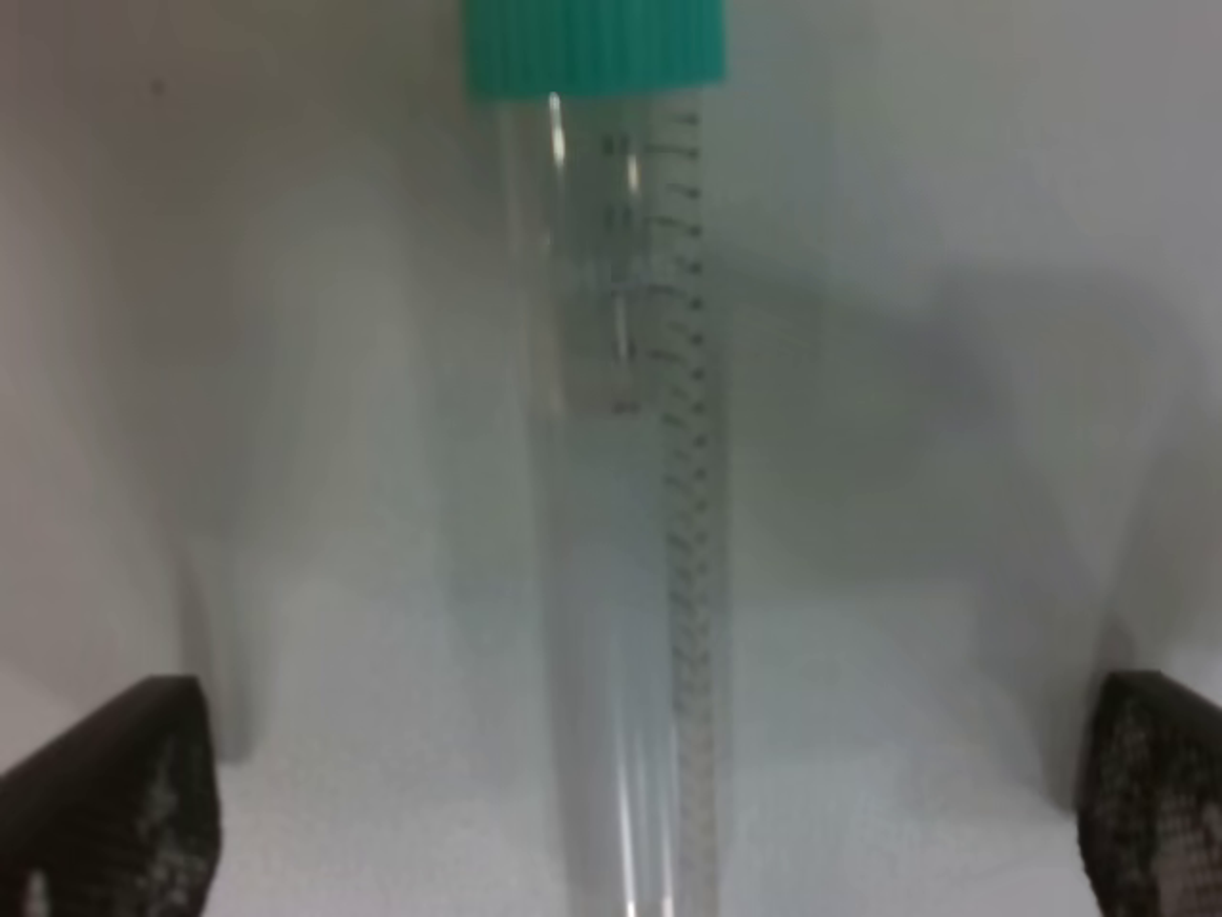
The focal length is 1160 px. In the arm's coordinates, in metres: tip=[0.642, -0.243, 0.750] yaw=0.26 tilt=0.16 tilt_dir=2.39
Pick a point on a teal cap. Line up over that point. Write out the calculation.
Teal cap: at (594, 41)
Where the gripper would land: (642, 686)
Gap right in the picture ~ -0.006 m
Gap up in the picture ~ 0.069 m
Picture right, in the arm's axes = (cos(yaw), sin(yaw)) = (cos(0.26), sin(0.26)) = (0.966, 0.257)
Picture up, in the arm's axes = (-sin(yaw), cos(yaw)) = (-0.257, 0.966)
Move = gap right * picture right + gap up * picture up = -0.006 * (0.966, 0.257) + 0.069 * (-0.257, 0.966) = (-0.024, 0.065) m
New position = tip + move = (0.642, -0.243) + (-0.024, 0.065) = (0.618, -0.178) m
Distance to move = sqrt((-0.024)**2 + 0.065**2) = 0.069 m
Already lined up (within 0.02 m)? 0.069 >= 0.02, so no
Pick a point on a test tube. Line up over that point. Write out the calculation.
Test tube: at (623, 480)
Where the gripper would land: (642, 686)
Gap right in the picture ~ -0.003 m
Gap up in the picture ~ 0.025 m
Picture right, in the arm's axes = (cos(yaw), sin(yaw)) = (cos(0.26), sin(0.26)) = (0.966, 0.257)
Picture up, in the arm's axes = (-sin(yaw), cos(yaw)) = (-0.257, 0.966)
Move = gap right * picture right + gap up * picture up = -0.003 * (0.966, 0.257) + 0.025 * (-0.257, 0.966) = (-0.009, 0.023) m
New position = tip + move = (0.642, -0.243) + (-0.009, 0.023) = (0.633, -0.220) m
Distance to move = sqrt((-0.009)**2 + 0.023**2) = 0.025 m
Already lined up (within 0.02 m)? 0.025 >= 0.02, so no
